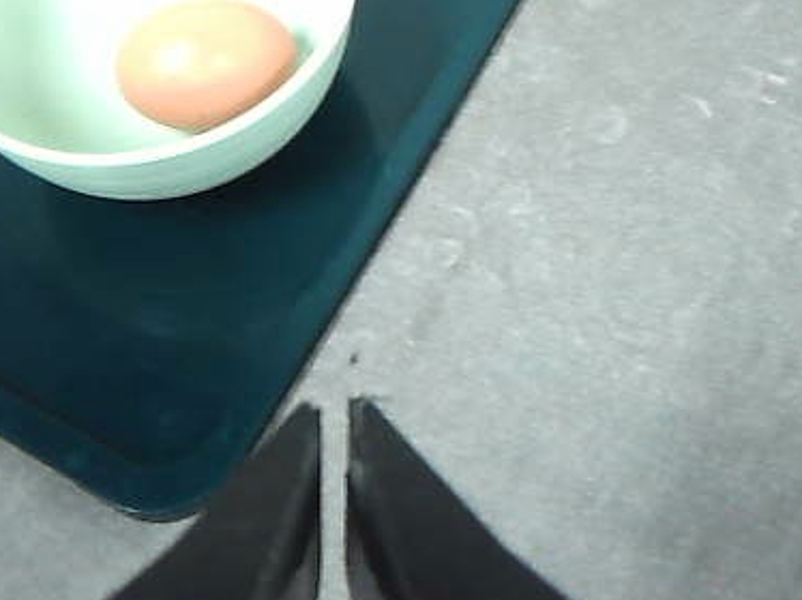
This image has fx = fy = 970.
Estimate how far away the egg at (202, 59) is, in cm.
31.0
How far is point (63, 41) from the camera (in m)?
0.338
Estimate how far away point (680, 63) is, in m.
0.335
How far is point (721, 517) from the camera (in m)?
0.258
